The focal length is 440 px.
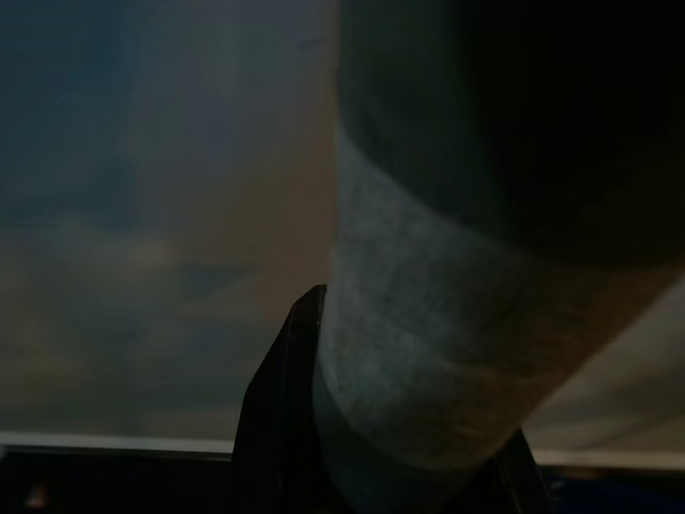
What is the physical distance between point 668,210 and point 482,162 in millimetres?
16

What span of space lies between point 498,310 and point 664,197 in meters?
0.018

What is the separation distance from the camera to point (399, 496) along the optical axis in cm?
6.0

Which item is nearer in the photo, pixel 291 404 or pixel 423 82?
pixel 423 82

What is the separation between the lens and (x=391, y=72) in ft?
0.134

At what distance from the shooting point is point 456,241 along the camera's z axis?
4.3cm

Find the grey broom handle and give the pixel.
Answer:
(450, 354)

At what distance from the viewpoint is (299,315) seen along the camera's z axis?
0.078 meters

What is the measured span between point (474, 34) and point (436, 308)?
27mm

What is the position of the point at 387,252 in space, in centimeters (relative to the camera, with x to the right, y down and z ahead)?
(0.5, 0.0, 4.8)

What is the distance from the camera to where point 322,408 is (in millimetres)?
62

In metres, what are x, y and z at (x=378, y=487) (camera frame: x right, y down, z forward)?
(0.004, 0.032, 0.060)

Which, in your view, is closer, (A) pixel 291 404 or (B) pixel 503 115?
(B) pixel 503 115

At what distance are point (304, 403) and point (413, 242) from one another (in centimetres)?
3.2

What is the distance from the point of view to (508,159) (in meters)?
0.040

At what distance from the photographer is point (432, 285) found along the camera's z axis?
0.047 metres

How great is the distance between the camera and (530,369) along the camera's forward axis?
2.08 inches
